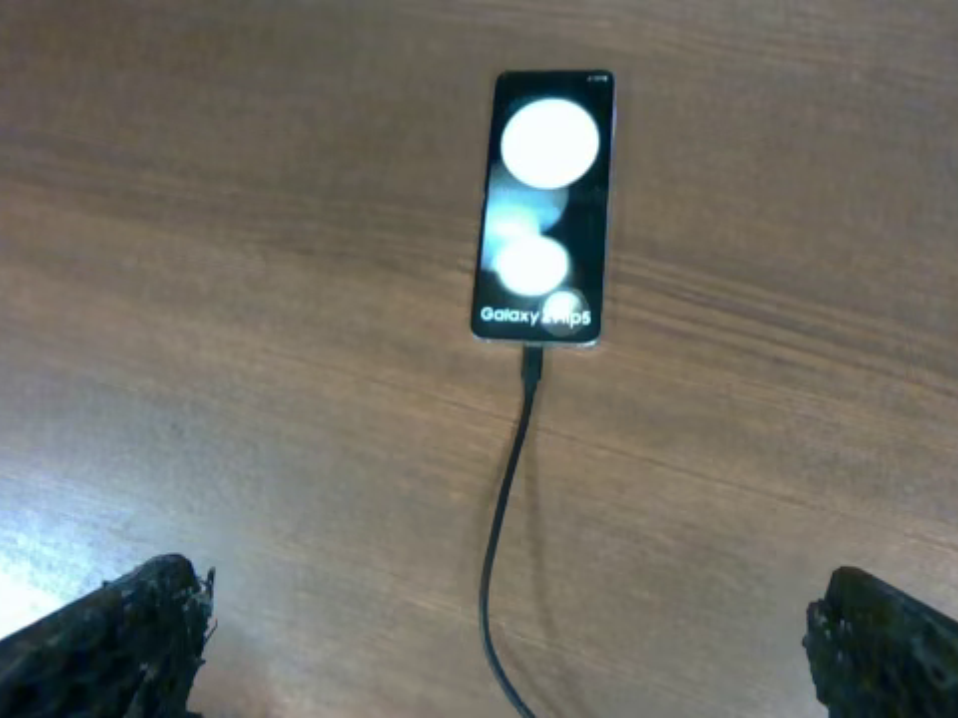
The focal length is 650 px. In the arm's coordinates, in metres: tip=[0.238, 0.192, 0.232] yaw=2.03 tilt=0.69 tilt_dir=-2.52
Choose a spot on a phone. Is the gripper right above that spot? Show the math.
Phone: at (545, 208)
Going straight down, the gripper lands at: (578, 544)
Gap right in the picture ≈ -0.015 m
Gap up in the picture ≈ 0.182 m
Picture right, in the arm's axes = (cos(yaw), sin(yaw)) = (cos(2.03), sin(2.03)) = (-0.443, 0.896)
Picture up, in the arm's axes = (-sin(yaw), cos(yaw)) = (-0.896, -0.443)
Move = gap right · picture right + gap up · picture up = -0.015 · (-0.443, 0.896) + 0.182 · (-0.896, -0.443) = (-0.156, -0.094) m
Goal = tip + move = (0.238, 0.192) + (-0.156, -0.094) = (0.082, 0.098) m
Length of the move = √((-0.156)² + (-0.094)²) = 0.182 m
Lined up (within 0.02 m)? 0.182 ≥ 0.02, so no
